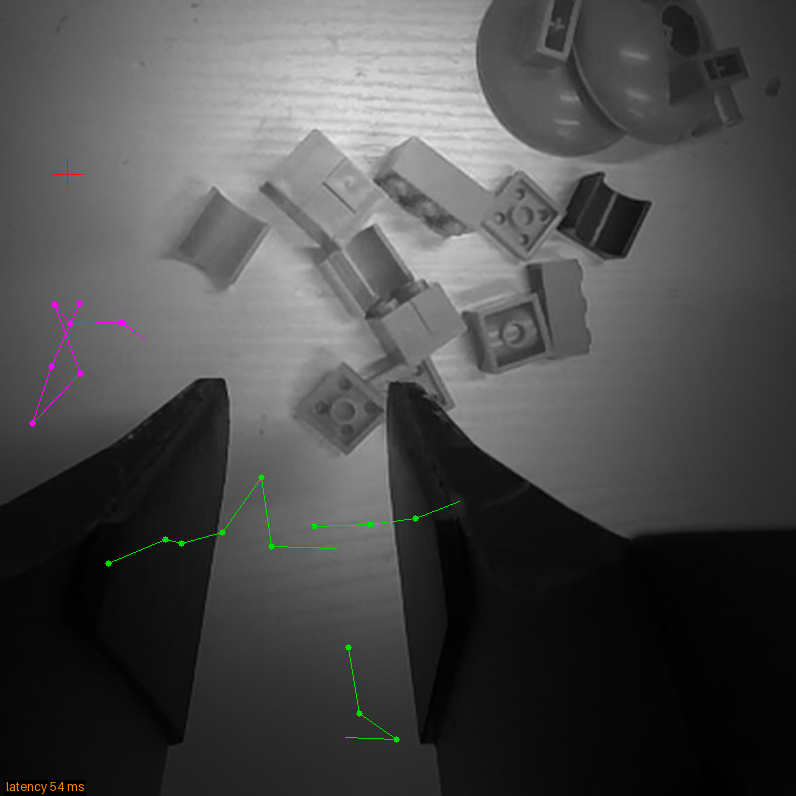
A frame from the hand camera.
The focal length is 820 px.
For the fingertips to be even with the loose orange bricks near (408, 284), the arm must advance 39 millimeters.
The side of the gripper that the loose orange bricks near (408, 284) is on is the right.
